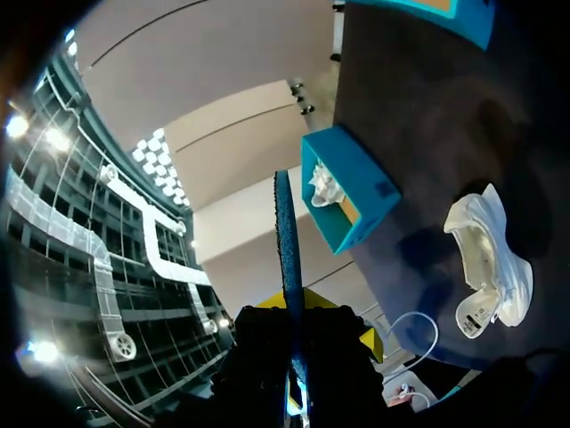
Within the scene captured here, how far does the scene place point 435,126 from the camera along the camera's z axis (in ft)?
0.810

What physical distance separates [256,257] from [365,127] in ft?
5.097

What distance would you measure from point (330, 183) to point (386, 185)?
21.6cm

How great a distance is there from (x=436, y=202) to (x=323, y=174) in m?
0.373

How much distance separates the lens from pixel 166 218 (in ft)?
17.567

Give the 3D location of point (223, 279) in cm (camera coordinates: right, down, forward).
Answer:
(-73.7, 59.5, 169.5)

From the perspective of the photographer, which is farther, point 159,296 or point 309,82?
point 159,296

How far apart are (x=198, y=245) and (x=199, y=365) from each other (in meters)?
6.126

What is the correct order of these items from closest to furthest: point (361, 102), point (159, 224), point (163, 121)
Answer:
point (361, 102)
point (163, 121)
point (159, 224)

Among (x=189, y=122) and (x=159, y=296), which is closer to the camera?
(x=189, y=122)

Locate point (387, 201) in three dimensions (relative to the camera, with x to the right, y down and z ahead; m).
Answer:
(0.222, -0.043, 0.422)

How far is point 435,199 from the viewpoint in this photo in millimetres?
329

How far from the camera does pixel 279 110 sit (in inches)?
83.70

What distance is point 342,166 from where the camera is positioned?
46.4cm

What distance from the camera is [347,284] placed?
192.7 centimetres

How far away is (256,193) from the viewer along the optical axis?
6.960 feet

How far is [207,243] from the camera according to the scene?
5.712 feet

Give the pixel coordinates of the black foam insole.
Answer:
(285, 240)
